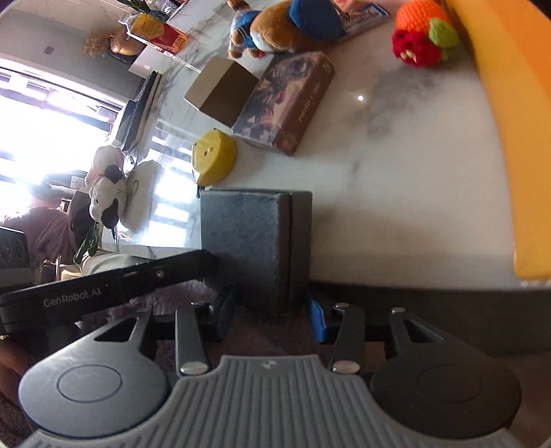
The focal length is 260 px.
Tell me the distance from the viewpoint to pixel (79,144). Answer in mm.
about 2029mm
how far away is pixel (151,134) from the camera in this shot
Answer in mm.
about 409mm
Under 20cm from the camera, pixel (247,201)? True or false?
true
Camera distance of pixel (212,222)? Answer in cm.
about 16.0cm
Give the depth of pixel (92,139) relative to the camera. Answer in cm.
about 211.9cm
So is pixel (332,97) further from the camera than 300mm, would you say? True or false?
false
